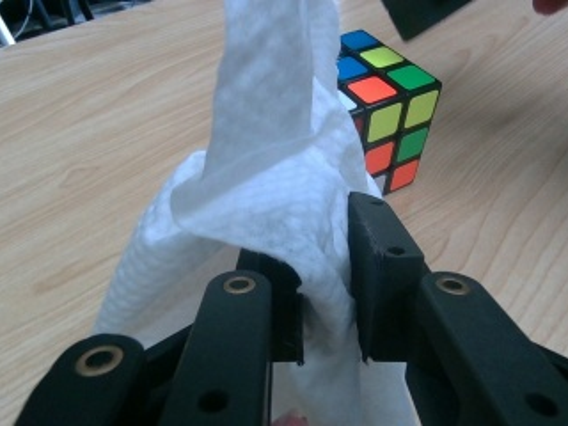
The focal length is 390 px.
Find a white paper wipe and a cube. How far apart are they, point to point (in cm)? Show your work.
White paper wipe: at (254, 194), depth ≈ 8.7 cm
Cube: at (387, 89), depth ≈ 14.8 cm
Offset in the image plane ≈ 6.3 cm
Depth offset = 14.8 − 8.7 = 6.1 cm
Total distance = √(offset in the image plane² + depth offset²) = √(6.3² + 6.1²) = 8.8 cm
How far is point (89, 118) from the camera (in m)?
0.239
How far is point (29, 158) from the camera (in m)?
0.214
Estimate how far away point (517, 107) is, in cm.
23.4
